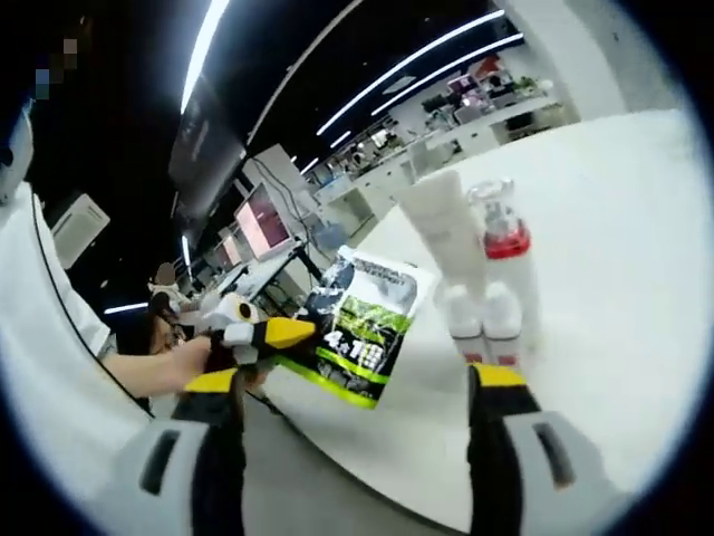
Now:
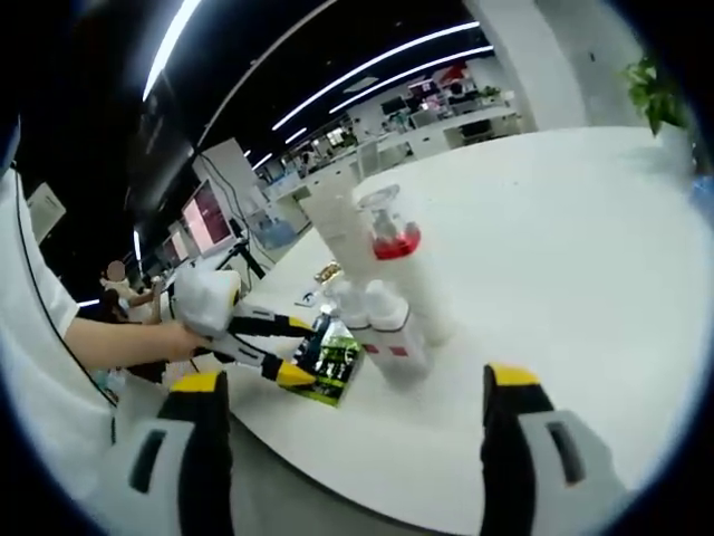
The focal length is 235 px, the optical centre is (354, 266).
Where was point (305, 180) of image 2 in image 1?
[355, 182]
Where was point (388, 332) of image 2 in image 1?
[502, 340]
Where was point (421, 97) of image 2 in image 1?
[461, 93]
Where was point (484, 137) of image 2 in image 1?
[529, 131]
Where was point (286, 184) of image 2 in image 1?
[337, 187]
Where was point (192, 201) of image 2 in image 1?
[245, 205]
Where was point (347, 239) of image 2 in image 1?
[452, 237]
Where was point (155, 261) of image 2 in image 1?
[205, 266]
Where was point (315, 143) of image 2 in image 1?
[360, 146]
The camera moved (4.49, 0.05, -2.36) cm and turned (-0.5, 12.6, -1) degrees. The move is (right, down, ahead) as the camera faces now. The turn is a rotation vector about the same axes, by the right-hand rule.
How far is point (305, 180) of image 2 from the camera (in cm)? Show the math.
In image 1: (355, 182)
Lens distortion: small
With the camera's turn undone = (355, 182) rotated by (0.5, -12.6, 1) degrees = (304, 177)
Disparity in y = 177 - 180 = -3 px, too small to triangulate
Estimated depth ≈ 340.2 cm
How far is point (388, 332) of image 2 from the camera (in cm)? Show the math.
In image 1: (502, 340)
Lens distortion: too large to triangulate
Estimated depth ≈ 17.9 cm
